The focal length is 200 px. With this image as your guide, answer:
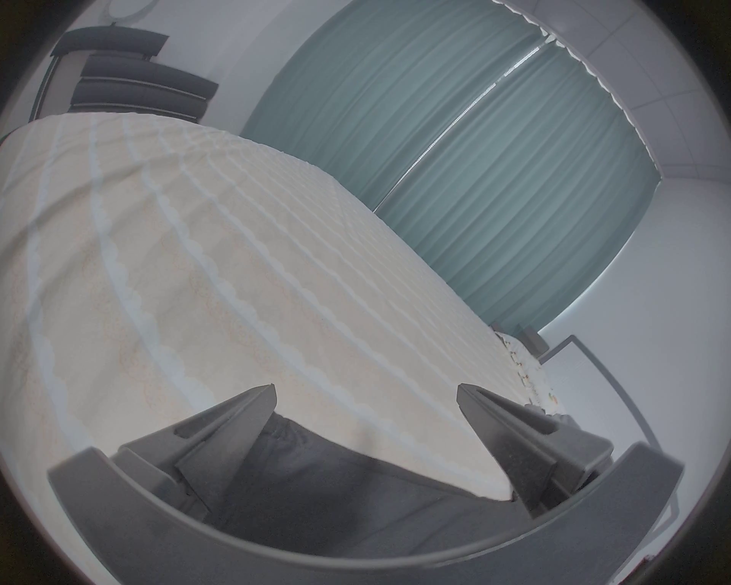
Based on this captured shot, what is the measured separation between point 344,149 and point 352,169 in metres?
0.186

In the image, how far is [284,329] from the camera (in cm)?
17.6

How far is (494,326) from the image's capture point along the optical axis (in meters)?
1.479

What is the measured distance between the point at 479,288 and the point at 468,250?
316 millimetres

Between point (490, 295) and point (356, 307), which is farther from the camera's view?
point (490, 295)

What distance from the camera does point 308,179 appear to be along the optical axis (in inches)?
26.31

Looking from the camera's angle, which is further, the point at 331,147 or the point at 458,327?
the point at 331,147

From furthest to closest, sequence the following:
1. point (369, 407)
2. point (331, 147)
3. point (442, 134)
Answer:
point (331, 147) > point (442, 134) > point (369, 407)

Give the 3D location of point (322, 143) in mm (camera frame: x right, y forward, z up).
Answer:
(-327, 1327, 1183)

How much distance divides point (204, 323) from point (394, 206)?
1.444m

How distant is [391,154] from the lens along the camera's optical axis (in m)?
1.245

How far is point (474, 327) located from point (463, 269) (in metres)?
0.710

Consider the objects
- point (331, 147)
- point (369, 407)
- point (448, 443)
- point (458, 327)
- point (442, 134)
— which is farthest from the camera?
point (331, 147)

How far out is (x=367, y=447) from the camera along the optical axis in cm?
14.3

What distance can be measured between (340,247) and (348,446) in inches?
13.65

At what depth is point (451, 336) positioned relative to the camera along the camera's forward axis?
493 mm

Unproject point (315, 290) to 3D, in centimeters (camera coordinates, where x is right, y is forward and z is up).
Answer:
(-6.2, 25.1, 0.4)

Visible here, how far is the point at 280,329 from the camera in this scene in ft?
0.567

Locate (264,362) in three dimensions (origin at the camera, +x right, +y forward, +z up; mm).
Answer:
(-78, 141, -55)

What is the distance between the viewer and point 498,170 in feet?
3.555

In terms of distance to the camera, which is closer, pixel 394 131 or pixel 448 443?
pixel 448 443

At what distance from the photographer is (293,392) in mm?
139

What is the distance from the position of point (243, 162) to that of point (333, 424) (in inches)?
21.46
